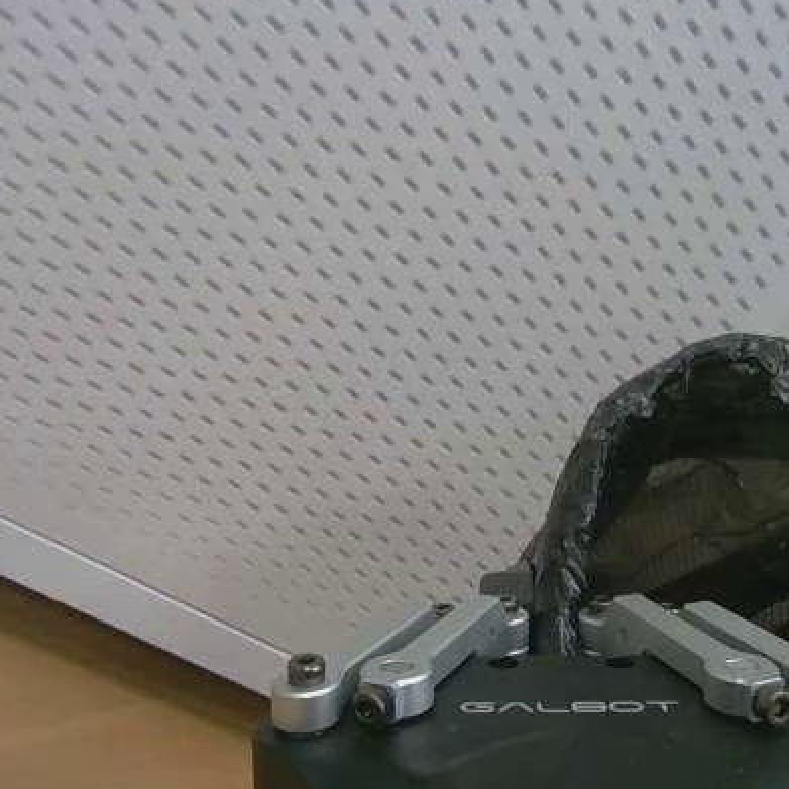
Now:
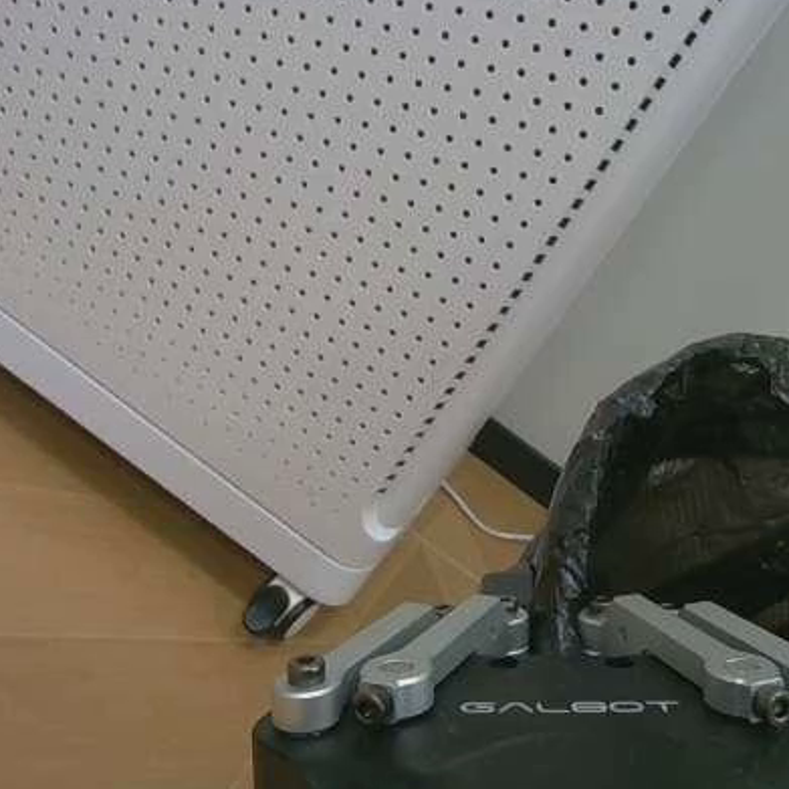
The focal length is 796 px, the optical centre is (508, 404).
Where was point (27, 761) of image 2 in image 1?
out of view
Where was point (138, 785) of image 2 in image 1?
out of view
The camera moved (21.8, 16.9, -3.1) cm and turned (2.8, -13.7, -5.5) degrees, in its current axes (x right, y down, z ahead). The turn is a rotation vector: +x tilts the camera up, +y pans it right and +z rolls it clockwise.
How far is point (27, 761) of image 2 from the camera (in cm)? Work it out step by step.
Same point in image 1: out of view, so can't triangulate
Estimated depth ~ 47.6 cm
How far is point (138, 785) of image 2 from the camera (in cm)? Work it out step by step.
Same point in image 1: out of view, so can't triangulate
Estimated depth ~ 50.2 cm
